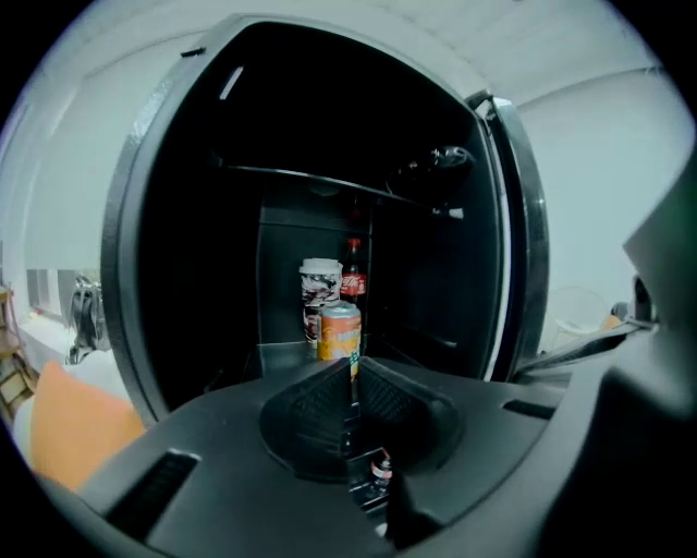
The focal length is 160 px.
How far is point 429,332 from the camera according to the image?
27.1 cm

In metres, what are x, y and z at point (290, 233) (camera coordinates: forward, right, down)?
(0.350, -0.133, -0.102)

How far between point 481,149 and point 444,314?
0.841ft

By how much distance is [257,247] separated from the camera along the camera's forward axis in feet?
1.060

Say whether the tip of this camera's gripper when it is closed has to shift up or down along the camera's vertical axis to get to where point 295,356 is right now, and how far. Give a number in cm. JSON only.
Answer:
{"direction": "down", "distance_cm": 10.5}

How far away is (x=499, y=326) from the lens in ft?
0.541

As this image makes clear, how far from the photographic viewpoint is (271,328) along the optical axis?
13.49 inches

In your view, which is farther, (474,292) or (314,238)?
(314,238)

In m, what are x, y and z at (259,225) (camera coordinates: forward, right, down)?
(0.323, -0.196, -0.118)

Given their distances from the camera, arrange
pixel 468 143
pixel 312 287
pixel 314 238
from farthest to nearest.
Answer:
pixel 314 238, pixel 312 287, pixel 468 143

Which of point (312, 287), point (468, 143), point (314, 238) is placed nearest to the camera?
point (468, 143)

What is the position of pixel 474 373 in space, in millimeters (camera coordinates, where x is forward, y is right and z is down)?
(185, 180, 137)

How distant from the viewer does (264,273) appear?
1.091 ft

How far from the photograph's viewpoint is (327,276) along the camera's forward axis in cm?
31.1

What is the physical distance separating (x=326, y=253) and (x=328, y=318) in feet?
0.687

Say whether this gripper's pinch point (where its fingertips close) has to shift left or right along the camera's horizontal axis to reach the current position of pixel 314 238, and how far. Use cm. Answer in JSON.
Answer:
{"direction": "left", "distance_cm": 9.1}

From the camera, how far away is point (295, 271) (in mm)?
359

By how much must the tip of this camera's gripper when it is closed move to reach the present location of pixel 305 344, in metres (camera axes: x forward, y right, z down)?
(0.242, -0.108, 0.097)

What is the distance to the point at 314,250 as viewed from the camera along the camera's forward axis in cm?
37.4

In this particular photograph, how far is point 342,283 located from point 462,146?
0.331 meters

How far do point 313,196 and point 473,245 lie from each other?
344 mm

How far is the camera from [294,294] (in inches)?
14.17

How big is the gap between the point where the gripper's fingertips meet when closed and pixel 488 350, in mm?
194

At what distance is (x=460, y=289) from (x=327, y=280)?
8.98 inches

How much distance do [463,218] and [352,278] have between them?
0.236 m

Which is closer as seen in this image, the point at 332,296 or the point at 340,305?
the point at 340,305

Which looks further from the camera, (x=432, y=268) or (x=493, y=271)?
(x=432, y=268)
